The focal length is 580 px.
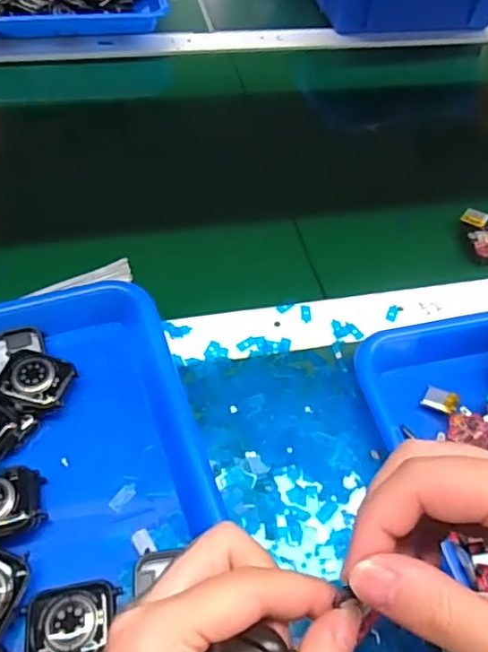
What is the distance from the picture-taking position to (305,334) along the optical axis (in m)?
0.424

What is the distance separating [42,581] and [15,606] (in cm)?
1.6

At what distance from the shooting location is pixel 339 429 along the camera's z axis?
380 mm

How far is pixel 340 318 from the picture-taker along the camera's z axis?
43.7cm

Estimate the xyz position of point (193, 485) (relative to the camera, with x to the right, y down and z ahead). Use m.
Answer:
(-0.028, 0.089, 0.335)

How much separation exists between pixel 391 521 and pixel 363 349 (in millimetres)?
192

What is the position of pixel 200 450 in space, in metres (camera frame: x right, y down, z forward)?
(-0.025, 0.071, 0.340)

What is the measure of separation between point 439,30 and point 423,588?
0.745 metres

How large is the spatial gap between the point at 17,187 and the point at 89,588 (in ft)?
4.766

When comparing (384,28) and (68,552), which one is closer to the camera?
(68,552)

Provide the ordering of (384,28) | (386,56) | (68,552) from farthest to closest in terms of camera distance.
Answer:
(386,56), (384,28), (68,552)

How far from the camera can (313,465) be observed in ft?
1.198

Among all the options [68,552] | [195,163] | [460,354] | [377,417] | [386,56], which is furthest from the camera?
[195,163]

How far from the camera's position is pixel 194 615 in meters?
0.203

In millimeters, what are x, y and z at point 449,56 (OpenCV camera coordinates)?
(286, -375, 775)

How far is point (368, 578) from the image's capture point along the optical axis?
201 mm

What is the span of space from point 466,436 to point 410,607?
0.189 m

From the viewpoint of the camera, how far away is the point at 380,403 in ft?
1.209

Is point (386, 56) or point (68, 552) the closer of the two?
point (68, 552)

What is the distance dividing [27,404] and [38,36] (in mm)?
464

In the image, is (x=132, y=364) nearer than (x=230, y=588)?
No

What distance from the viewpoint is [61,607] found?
30.2cm

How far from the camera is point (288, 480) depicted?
0.359 meters
